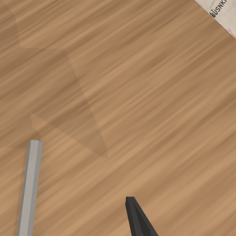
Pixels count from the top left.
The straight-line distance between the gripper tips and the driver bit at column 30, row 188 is 0.017 meters.
